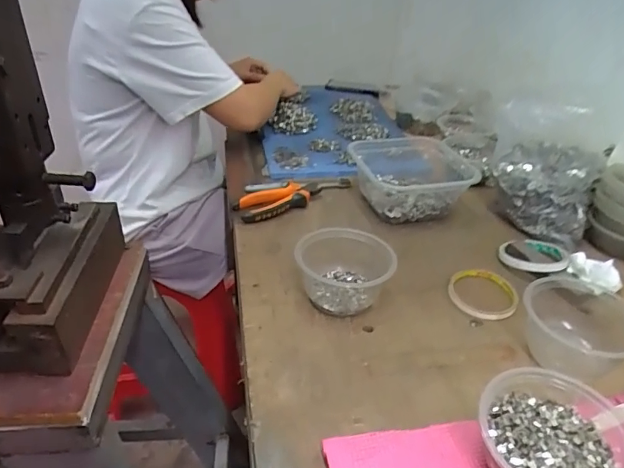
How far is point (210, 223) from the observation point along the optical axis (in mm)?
933

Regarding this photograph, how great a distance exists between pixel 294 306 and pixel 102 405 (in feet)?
0.769

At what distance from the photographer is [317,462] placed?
391 mm

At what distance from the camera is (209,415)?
3.067 ft

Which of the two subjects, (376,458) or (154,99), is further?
(154,99)

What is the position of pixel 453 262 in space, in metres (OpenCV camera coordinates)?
(0.196, 0.040, 0.643)

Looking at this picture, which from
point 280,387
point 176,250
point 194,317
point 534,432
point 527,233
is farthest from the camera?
point 194,317

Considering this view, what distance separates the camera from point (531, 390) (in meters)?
0.402

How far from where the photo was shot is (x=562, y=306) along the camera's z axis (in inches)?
21.98

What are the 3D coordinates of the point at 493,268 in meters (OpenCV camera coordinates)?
(0.247, 0.048, 0.631)

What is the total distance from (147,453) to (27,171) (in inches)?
32.93

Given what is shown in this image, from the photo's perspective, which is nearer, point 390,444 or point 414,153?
point 390,444

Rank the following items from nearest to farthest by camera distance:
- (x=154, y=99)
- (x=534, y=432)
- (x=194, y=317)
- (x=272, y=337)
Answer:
1. (x=534, y=432)
2. (x=272, y=337)
3. (x=154, y=99)
4. (x=194, y=317)

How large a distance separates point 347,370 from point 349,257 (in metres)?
0.149

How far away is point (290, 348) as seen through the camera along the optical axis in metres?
0.492

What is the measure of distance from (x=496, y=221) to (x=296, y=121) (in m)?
0.459

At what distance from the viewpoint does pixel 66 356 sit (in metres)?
0.490

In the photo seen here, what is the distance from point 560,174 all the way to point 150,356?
708 mm

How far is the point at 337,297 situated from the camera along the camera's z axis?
0.540 metres

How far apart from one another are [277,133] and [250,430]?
669mm

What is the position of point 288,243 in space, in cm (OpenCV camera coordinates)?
(-3.3, 1.4, 65.2)

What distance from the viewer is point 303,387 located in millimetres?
451

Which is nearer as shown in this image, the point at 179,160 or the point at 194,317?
the point at 179,160
